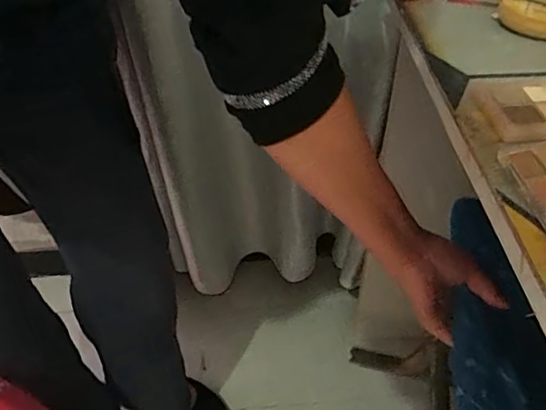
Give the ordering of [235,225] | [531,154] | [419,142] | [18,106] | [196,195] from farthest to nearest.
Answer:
1. [235,225]
2. [196,195]
3. [419,142]
4. [18,106]
5. [531,154]

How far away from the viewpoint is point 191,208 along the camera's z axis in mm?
879

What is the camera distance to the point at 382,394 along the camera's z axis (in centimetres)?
98.4

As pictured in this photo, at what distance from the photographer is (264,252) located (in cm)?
105.5

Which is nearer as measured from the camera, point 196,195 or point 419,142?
point 419,142

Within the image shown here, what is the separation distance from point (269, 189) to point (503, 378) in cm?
49.6

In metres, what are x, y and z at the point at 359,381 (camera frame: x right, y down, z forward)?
(0.169, 0.343, 1.006)

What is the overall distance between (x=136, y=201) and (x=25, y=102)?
0.15 m

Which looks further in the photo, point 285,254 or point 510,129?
point 285,254

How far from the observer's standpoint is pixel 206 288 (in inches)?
39.20

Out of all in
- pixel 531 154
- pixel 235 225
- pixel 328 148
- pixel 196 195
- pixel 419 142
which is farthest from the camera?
pixel 235 225

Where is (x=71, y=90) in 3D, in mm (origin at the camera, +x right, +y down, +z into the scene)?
(-181, -102, 499)

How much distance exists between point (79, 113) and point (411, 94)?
1.204 ft

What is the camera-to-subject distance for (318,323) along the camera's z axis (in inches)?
42.17

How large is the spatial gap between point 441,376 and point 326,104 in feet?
1.69

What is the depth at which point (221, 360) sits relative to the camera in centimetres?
101.6

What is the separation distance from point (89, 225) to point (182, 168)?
0.862 ft

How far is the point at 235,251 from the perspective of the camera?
100.2cm

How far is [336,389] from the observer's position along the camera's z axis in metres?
1.00

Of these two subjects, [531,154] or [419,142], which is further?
[419,142]

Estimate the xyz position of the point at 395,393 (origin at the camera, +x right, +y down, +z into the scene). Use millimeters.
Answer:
(232, 357, 974)

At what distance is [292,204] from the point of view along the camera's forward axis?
870 millimetres

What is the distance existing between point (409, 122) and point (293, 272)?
451mm
